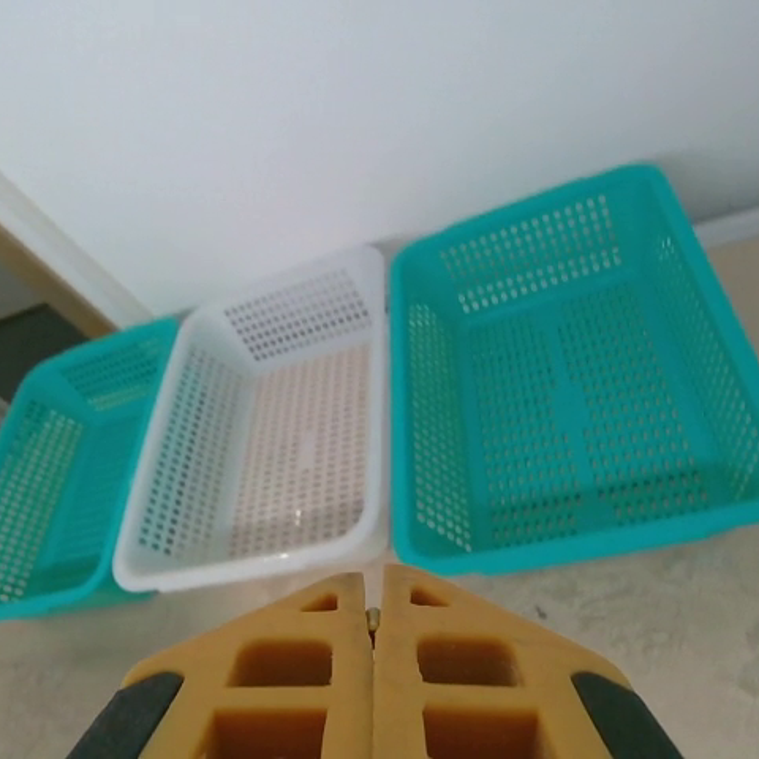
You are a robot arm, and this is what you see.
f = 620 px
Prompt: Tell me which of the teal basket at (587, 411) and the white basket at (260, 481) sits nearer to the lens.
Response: teal basket

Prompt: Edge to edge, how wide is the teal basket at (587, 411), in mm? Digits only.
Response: 259

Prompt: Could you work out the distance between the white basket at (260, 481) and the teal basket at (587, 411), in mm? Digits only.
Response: 346

